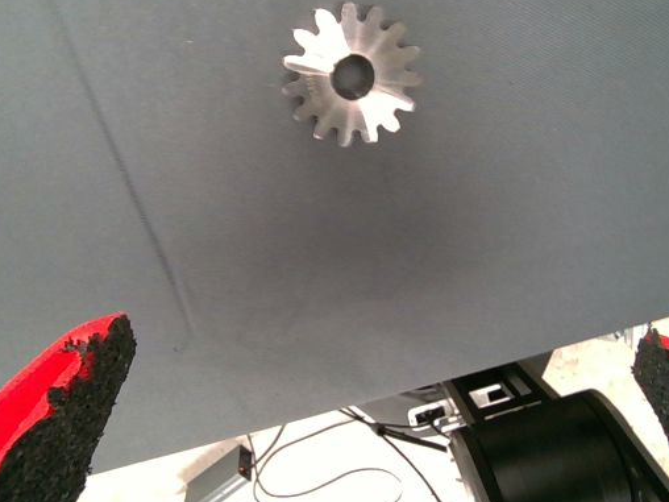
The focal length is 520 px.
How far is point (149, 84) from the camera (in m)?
0.211
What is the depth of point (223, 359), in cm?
26.7
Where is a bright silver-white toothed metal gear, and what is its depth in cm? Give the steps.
Pixel: (352, 49)
Edges: (352, 3), (352, 140)
Apparent size = 140 - 3 = 137 px
True size ~ 4.9 cm
Depth = focal length * true size / apparent size = 520 * 4.9 / 137 = 18.6 cm
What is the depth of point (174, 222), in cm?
23.5
